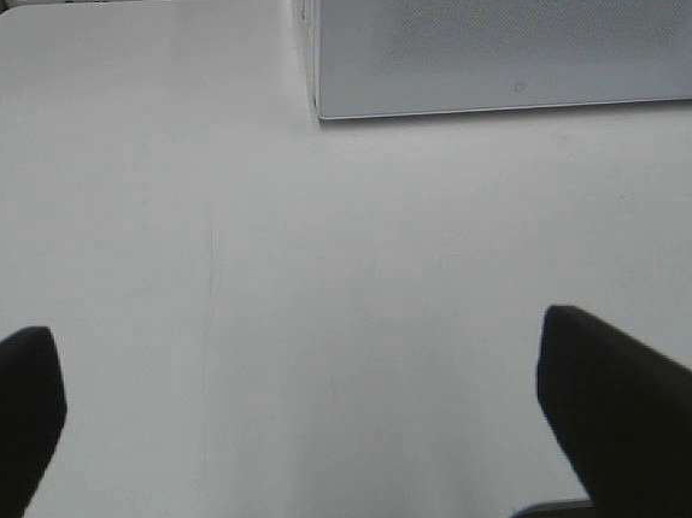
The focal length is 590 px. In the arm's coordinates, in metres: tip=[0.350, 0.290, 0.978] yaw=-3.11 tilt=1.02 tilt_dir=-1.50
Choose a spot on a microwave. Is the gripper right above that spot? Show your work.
Microwave: at (499, 36)
Where the gripper would land: below the image
Offset right in the image ≈ 0.154 m
Offset up in the image ≈ 0.364 m
Image right, in the arm's axes = (cos(yaw), sin(yaw)) = (cos(-3.11), sin(-3.11)) = (-1.000, -0.032)
Image up, in the arm's axes = (-sin(yaw), cos(yaw)) = (0.032, -1.000)
Move = offset right × image right + offset up × image up = 0.154 × (-1.000, -0.032) + 0.364 × (0.032, -1.000) = (-0.142, -0.369) m
Goal = tip + move = (0.350, 0.290) + (-0.142, -0.369) = (0.208, -0.079) m
Length of the move = √((-0.142)² + (-0.369)²) = 0.395 m
Lined up (within 0.02 m)? 0.395 ≥ 0.02, so no
